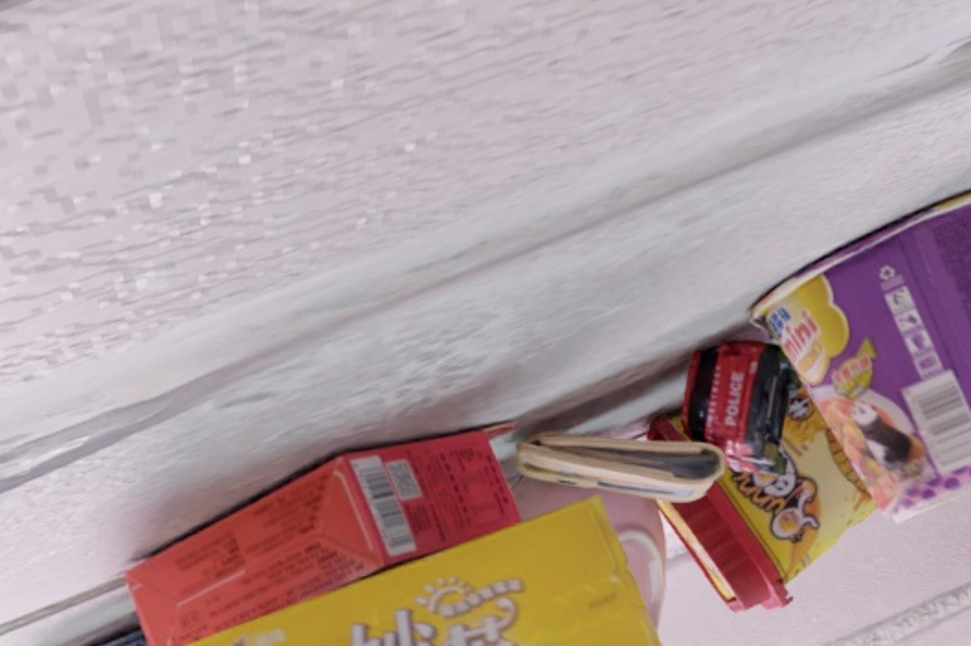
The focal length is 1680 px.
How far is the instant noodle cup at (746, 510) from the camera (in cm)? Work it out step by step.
Opposite edges: (669, 413), (784, 605)
True size: about 11.7 cm
Apparent size = sqrt((784 - 669)^2 + (605 - 413)^2) = 224 px
Distance = focal length * true size / apparent size = 1680 * 11.7 / 224 = 87.8 cm
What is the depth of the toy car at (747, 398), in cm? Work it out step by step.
Opposite edges: (739, 339), (739, 472)
True size: about 5.7 cm
Apparent size = 472 - 339 = 133 px
Distance = focal length * true size / apparent size = 1680 * 5.7 / 133 = 72.0 cm
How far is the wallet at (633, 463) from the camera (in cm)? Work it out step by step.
Opposite edges: (514, 456), (723, 473)
True size: about 8.9 cm
Apparent size = sqrt((723 - 514)^2 + (473 - 456)^2) = 210 px
Distance = focal length * true size / apparent size = 1680 * 8.9 / 210 = 71.2 cm
